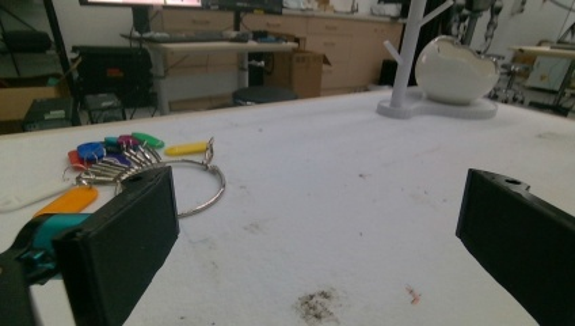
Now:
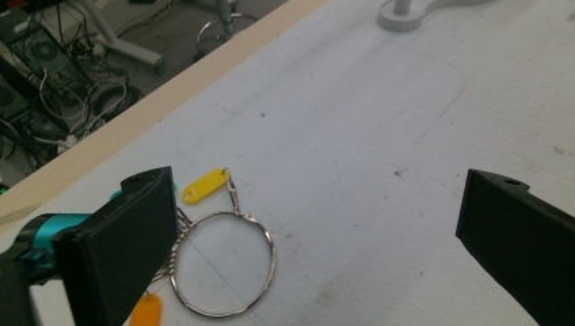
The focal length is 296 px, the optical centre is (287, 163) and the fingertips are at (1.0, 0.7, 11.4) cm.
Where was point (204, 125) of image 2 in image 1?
[209, 125]
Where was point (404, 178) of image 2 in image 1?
[367, 179]
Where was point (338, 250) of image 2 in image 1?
[284, 203]
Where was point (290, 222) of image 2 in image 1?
[249, 180]
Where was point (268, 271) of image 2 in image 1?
[209, 199]
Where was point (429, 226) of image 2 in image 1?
[379, 208]
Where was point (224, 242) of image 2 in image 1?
[182, 178]
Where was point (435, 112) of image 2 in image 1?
[408, 154]
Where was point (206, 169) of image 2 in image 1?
[196, 142]
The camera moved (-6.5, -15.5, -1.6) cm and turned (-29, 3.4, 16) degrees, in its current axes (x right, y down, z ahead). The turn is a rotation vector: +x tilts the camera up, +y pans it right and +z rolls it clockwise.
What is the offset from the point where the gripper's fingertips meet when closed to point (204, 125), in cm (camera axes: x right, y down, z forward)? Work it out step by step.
Match in image 1: (209, 125)
Lens distortion: small
With the camera's turn undone = (209, 125) rotated by (29, -3.4, -16) degrees = (138, -20)
Shift in y = -20 - 125 = -145 px
Pixels from centre = -20 - 163 = -183 px
Depth = (focal length × move down - pixels from centre × move ahead) / shift = (296 × (-15.5) - (-183) × (-1.6)) / (-145) = (-4588 - 292.8) / (-145) = -4880.8 / (-145) = 33.7 cm
Right of the camera ≈ -9.6 cm
Down from the camera ≈ -4.3 cm
Offset = (right, down, depth) - fingertips = (-9.6, -4.3, 33.7) - (1.0, 0.7, 11.4) = (-10.6, -5.0, 22.3) cm
Would the fingertips close on that exact spot? no
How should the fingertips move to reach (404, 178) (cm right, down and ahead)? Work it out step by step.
Match in image 1: (367, 179)
Lens distortion: small
With the camera's turn undone = (367, 179) rotated by (29, -3.4, -16) degrees = (336, -2)
Shift in y = -2 - 178 = -180 px
Pixels from centre = -2 - 163 = -165 px
Depth = (focal length × move down - pixels from centre × move ahead) / shift = (296 × (-15.5) - (-165) × (-1.6)) / (-180) = (-4588 - 264) / (-180) = -4852 / (-180) = 27.0 cm
Right of the camera = (x - centre x) × depth / focal length = (404 - 287) × 27.0 / 296 = 10.7 cm
Down from the camera = (y - centre y) × depth / focal length = (178 - 163) × 27.0 / 296 = 1.4 cm
Offset = (right, down, depth) - fingertips = (10.7, 1.4, 27.0) - (1.0, 0.7, 11.4) = (9.7, 0.7, 15.6) cm
Would the fingertips close on that exact spot? no
